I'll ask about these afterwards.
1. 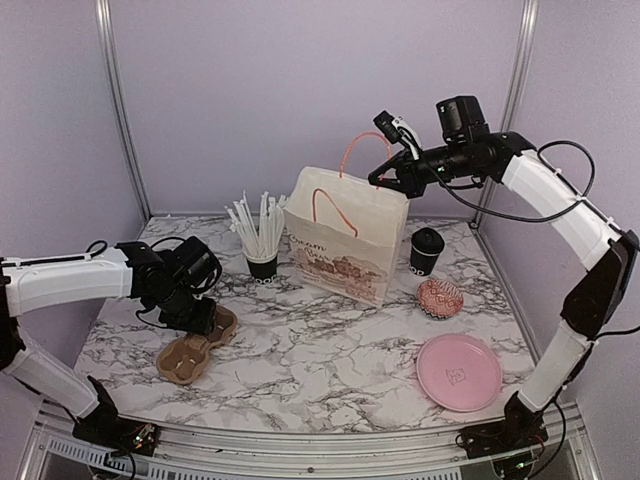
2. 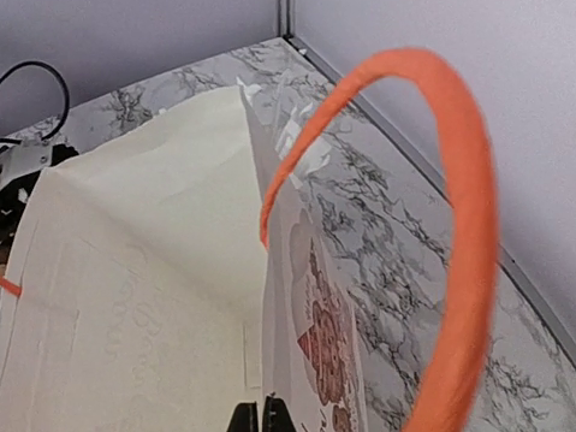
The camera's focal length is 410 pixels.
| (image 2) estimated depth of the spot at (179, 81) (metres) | 0.732 |
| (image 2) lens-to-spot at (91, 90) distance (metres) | 0.738 |
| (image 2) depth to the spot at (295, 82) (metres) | 0.724 |
